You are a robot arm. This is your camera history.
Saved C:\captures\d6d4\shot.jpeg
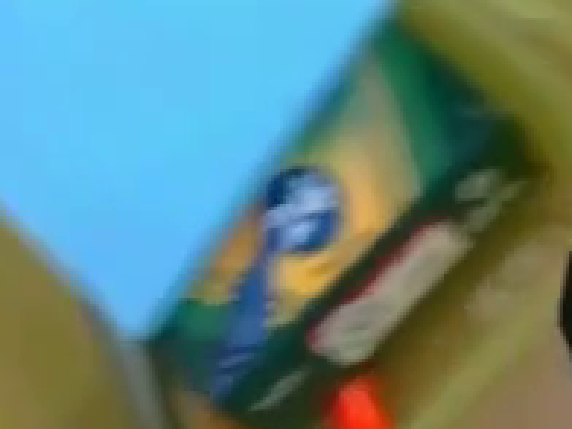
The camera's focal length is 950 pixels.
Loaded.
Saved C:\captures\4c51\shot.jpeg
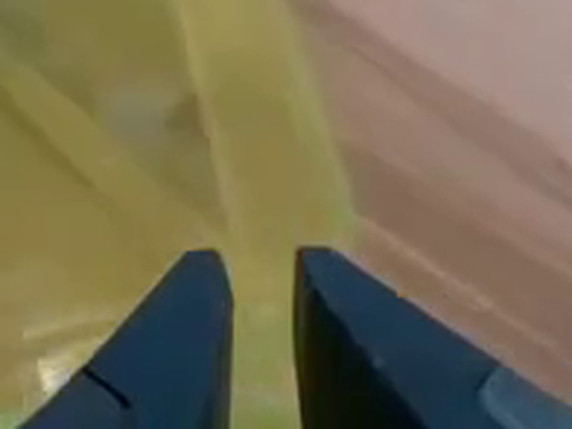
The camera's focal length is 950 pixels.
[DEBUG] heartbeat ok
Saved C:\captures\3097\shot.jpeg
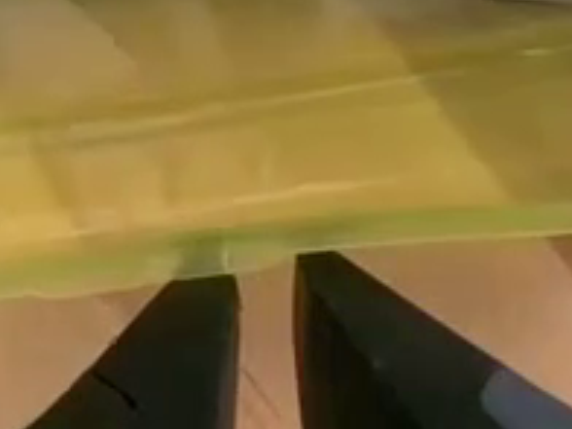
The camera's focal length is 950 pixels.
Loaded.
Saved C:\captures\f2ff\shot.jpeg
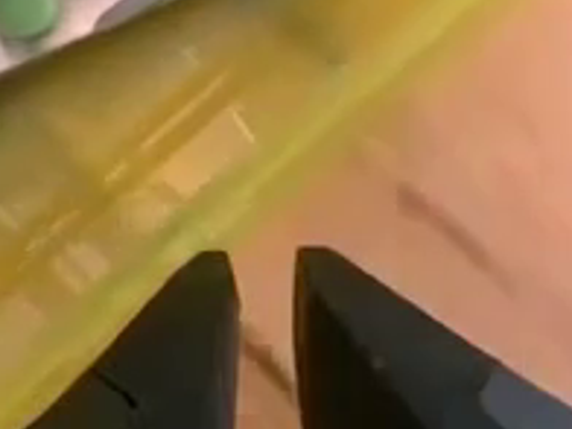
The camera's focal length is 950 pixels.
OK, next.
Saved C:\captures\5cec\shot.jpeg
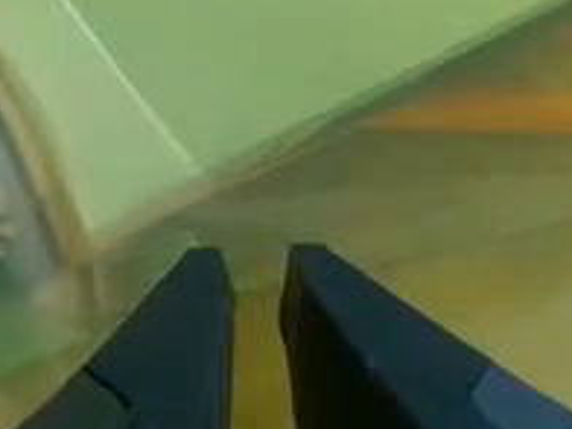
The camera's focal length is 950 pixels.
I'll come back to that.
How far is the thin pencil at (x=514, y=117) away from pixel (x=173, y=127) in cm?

The direct distance between the thin pencil at (x=514, y=117) and pixel (x=173, y=127) works out to 6.2 cm.

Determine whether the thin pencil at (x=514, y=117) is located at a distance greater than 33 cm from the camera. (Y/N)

N

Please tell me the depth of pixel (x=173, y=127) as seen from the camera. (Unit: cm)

Pixel (x=173, y=127) appears at a camera distance of 13.9 cm.

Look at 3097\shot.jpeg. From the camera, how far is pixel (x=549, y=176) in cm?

Judging by eye, pixel (x=549, y=176) is 13.2 cm from the camera.

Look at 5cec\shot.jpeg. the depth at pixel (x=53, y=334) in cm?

From where the picture was taken, pixel (x=53, y=334) is about 14.8 cm away.

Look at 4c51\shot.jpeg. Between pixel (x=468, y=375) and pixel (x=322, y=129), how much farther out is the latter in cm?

Pixel (x=322, y=129) is farther from the camera than pixel (x=468, y=375) by 11.1 cm.

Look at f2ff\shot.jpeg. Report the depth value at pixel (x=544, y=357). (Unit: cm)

Pixel (x=544, y=357) sits 14.7 cm from the camera.

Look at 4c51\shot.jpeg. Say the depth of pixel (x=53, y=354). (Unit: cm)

In camera coordinates, pixel (x=53, y=354) has a depth of 18.5 cm.

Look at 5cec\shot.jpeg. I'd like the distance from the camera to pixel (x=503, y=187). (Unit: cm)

The distance between the lens and pixel (x=503, y=187) is 16.5 cm.

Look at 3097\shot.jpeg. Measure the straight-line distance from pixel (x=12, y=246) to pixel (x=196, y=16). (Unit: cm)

The Euclidean distance from pixel (x=12, y=246) to pixel (x=196, y=16) measures 4.4 cm.

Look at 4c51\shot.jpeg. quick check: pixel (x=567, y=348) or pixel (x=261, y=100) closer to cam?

In the depth comparison of pixel (x=567, y=348) and pixel (x=261, y=100), the closer one is pixel (x=567, y=348).

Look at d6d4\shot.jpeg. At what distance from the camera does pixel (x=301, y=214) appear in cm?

The depth of pixel (x=301, y=214) is 16.9 cm.

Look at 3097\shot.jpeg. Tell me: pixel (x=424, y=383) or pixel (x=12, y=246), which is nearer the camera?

Of pixel (x=424, y=383) and pixel (x=12, y=246), the lower depth value goes to pixel (x=424, y=383).

